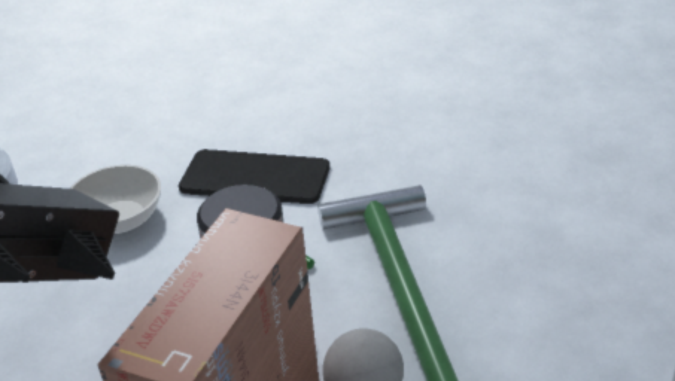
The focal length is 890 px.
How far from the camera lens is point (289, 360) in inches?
25.87

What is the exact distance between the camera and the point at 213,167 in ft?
3.296

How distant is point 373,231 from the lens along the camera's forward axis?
88.7 centimetres

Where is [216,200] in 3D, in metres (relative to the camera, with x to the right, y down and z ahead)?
(-0.106, 0.008, 0.796)

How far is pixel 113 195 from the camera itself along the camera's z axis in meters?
0.975

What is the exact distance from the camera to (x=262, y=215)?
77.7 cm

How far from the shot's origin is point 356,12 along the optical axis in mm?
1294

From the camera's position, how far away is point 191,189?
977 mm

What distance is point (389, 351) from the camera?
28.14 inches

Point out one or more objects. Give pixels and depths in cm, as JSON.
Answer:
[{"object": "phone", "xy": [257, 170], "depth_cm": 99.6}, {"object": "bowl", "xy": [124, 192], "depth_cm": 97.6}, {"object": "box", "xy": [219, 374], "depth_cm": 55.3}, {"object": "ball", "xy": [362, 369], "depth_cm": 70.2}]

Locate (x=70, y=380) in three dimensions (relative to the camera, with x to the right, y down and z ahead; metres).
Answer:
(-0.227, 0.163, 0.792)
